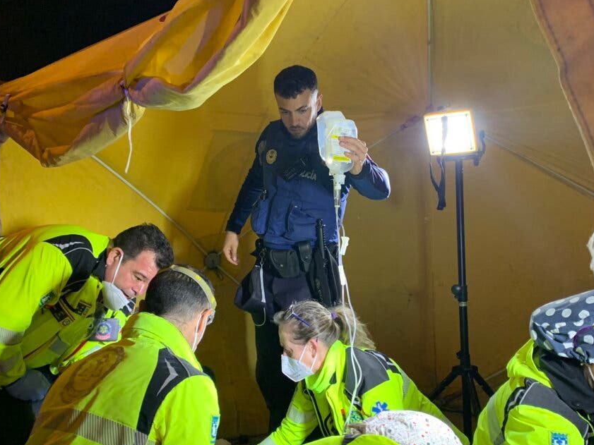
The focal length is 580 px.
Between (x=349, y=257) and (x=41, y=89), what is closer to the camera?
(x=41, y=89)

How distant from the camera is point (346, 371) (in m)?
2.31

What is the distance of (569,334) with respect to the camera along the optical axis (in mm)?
1604

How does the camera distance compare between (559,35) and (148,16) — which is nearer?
(559,35)

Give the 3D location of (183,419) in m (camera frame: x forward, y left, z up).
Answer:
(1.38, 0.27, -0.48)

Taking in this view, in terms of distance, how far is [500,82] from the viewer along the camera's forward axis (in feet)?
10.8

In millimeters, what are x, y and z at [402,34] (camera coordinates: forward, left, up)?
(3439, -613, 1094)

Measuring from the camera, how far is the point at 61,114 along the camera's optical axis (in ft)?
7.57

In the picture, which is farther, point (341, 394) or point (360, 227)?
point (360, 227)

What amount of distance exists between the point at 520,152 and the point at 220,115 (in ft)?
5.78

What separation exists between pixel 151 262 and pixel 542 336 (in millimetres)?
1479

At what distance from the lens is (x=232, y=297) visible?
3.67m

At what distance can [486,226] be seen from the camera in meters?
3.49

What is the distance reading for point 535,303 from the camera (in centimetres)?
329

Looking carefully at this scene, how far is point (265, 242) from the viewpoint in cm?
284

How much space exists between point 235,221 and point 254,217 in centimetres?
21

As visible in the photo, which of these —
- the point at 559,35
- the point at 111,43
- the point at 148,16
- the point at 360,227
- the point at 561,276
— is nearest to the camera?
the point at 559,35

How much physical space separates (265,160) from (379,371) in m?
1.14

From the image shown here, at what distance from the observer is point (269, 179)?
9.23 ft

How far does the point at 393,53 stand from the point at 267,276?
1578 millimetres

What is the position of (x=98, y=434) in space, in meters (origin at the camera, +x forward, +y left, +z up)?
(1.35, 0.47, -0.50)

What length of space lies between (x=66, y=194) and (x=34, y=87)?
0.90 metres

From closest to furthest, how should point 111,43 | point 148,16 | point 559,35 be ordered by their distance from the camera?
point 559,35 < point 111,43 < point 148,16
